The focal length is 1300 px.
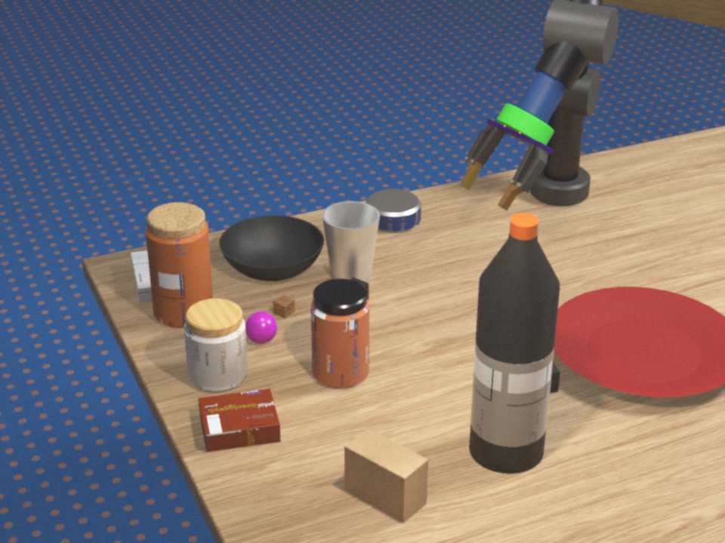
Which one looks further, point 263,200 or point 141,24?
point 141,24

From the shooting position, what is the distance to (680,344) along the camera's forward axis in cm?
171.3

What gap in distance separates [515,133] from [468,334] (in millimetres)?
278

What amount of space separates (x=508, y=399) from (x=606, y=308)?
38.5 centimetres

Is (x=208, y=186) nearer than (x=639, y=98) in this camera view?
Yes

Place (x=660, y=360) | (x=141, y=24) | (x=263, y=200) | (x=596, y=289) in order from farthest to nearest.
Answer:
(x=141, y=24) → (x=263, y=200) → (x=596, y=289) → (x=660, y=360)

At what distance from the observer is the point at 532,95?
5.410 ft

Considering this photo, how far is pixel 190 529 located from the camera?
2.40 metres

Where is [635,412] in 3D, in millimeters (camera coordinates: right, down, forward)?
(335, 174, 1594)

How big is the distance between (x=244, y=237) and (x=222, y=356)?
1.144 ft

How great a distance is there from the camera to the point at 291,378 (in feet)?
5.42

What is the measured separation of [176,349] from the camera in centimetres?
170.6

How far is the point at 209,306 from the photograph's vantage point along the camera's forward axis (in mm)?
1615

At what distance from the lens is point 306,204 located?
11.406ft

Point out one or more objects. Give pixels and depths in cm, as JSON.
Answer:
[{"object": "can", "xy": [396, 210], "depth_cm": 195.9}, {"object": "box", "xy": [386, 475], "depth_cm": 140.8}]

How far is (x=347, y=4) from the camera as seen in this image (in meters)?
4.80

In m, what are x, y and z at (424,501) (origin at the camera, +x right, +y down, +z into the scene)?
(0.069, 0.256, 1.445)

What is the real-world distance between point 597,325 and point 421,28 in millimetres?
2993
